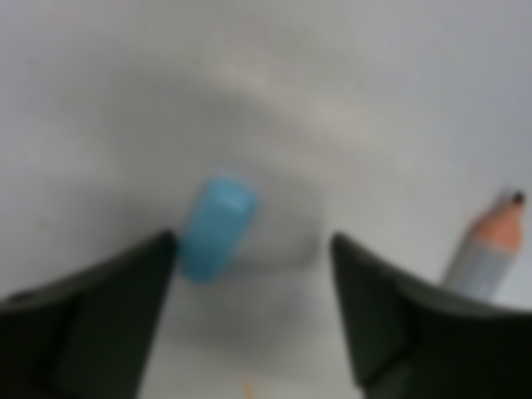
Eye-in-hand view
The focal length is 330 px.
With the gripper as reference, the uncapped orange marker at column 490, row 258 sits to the right.
